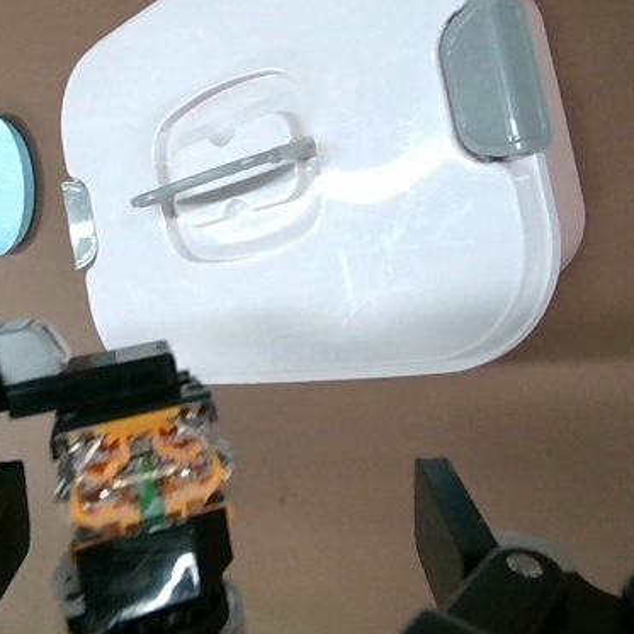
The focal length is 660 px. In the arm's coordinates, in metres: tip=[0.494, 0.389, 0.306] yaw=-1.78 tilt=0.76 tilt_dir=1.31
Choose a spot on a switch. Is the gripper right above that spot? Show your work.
Switch: pixel (143, 473)
Going straight down, the gripper lands at: (220, 471)
Offset right in the image ≈ 0.008 m, ignoring height (the point only appears left of the landing spot because of the viewpoint)
Offset up in the image ≈ 0.012 m
Image right, in the arm's axes = (cos(yaw), sin(yaw)) = (cos(-1.78), sin(-1.78)) = (-0.208, -0.978)
Image up, in the arm's axes = (-sin(yaw), cos(yaw)) = (0.978, -0.208)
Move = offset right * image right + offset up * image up = 0.008 * (-0.208, -0.978) + 0.012 * (0.978, -0.208) = (0.010, -0.010) m
New position = tip + move = (0.494, 0.389) + (0.010, -0.010) = (0.504, 0.379) m
Length of the move = sqrt(0.010^2 + (-0.010)^2) = 0.014 m
Lined up (within 0.02 m)? 0.014 < 0.02, so yes
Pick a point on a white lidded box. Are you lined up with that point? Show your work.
White lidded box: pixel (294, 77)
Going straight down, the gripper lands at: (220, 471)
Offset right in the image ≈ -0.103 m, ignoring height (the point only appears right of the landing spot because of the viewpoint)
Offset up in the image ≈ 0.123 m
Image right, in the arm's axes = (cos(yaw), sin(yaw)) = (cos(-1.78), sin(-1.78)) = (-0.208, -0.978)
Image up, in the arm's axes = (-sin(yaw), cos(yaw)) = (0.978, -0.208)
Move = offset right * image right + offset up * image up = -0.103 * (-0.208, -0.978) + 0.123 * (0.978, -0.208) = (0.142, 0.075) m
New position = tip + move = (0.494, 0.389) + (0.142, 0.075) = (0.636, 0.464) m
Length of the move = sqrt(0.142^2 + 0.075^2) = 0.161 m
Lined up (within 0.02 m)? 0.161 >= 0.02, so no
